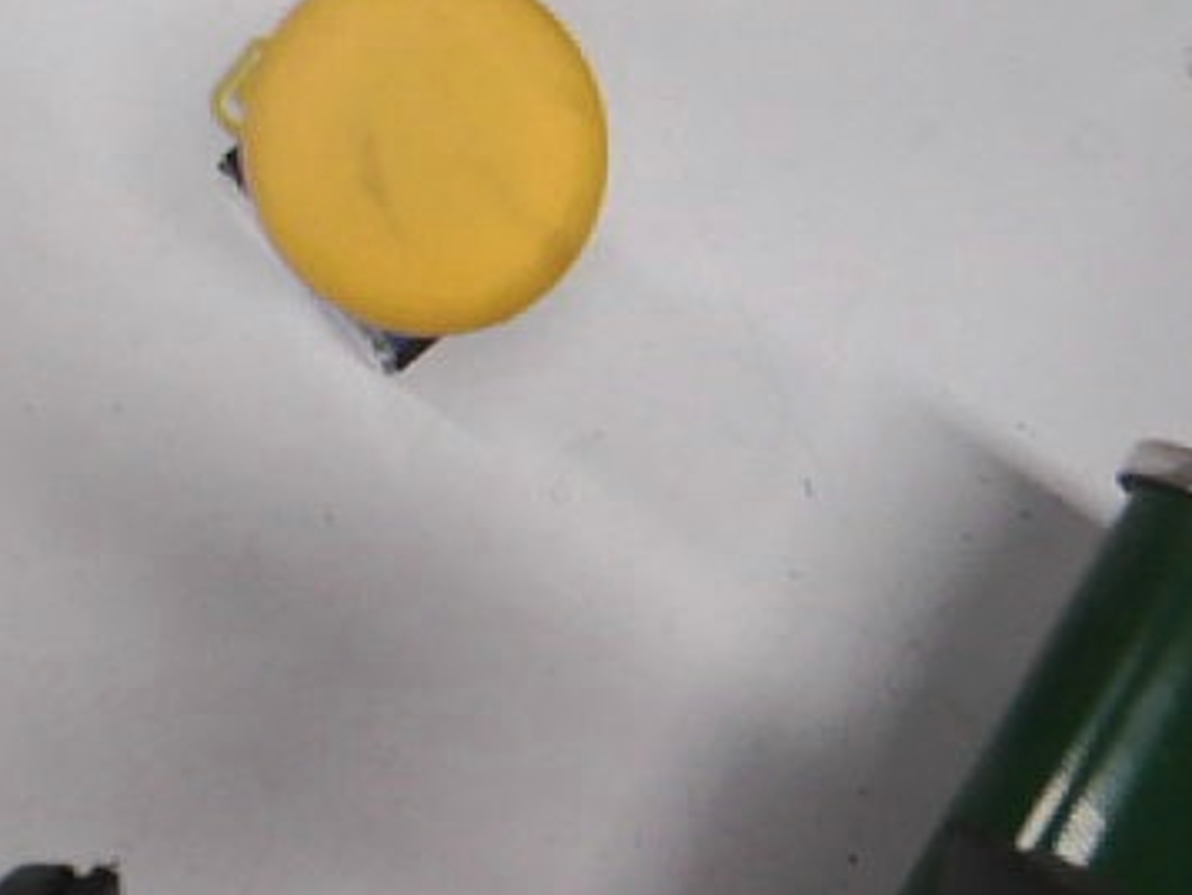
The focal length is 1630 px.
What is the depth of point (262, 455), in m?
0.242
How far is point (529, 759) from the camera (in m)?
0.253
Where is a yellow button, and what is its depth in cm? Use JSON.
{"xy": [419, 125], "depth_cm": 16.9}
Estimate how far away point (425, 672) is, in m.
0.249
